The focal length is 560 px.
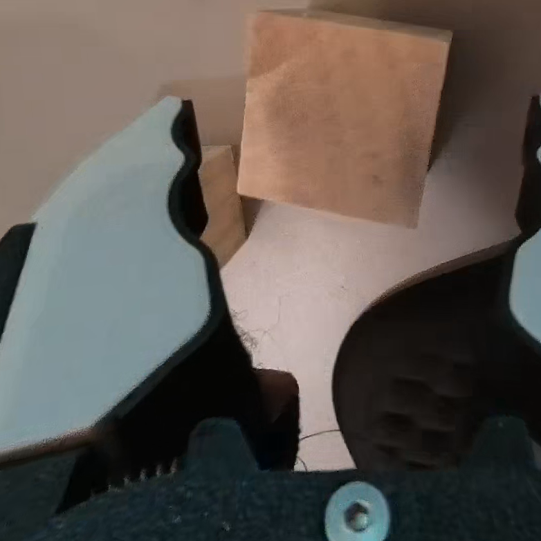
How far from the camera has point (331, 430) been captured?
250mm

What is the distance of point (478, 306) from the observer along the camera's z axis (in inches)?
7.38

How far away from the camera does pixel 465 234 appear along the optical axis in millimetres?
193

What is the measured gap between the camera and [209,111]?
20.3cm

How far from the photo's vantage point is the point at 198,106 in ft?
0.67
